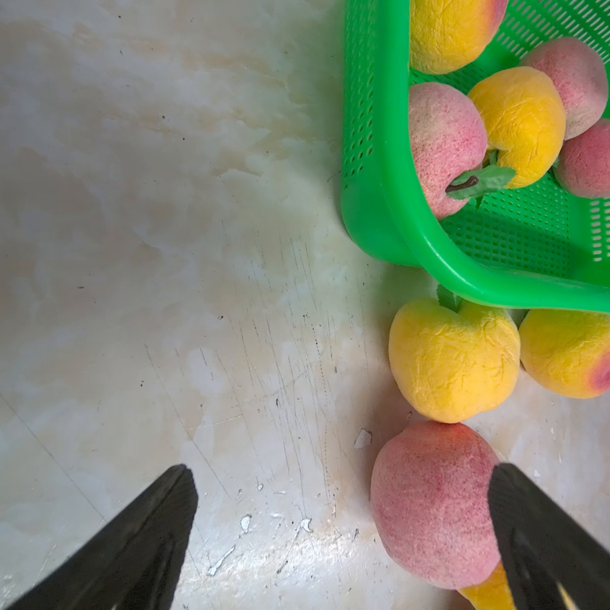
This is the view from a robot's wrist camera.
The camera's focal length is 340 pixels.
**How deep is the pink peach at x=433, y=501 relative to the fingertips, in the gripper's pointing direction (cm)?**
4.4 centimetres.

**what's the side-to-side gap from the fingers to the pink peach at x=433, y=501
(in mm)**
Right by 47 millimetres.

